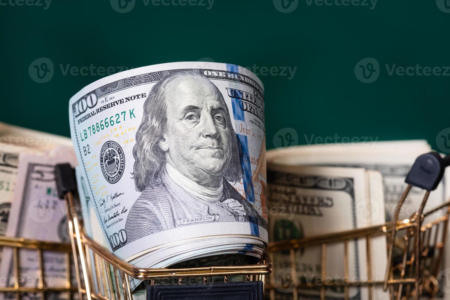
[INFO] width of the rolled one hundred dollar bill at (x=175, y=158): 76 millimeters
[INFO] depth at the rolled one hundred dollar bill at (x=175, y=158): 251 millimeters
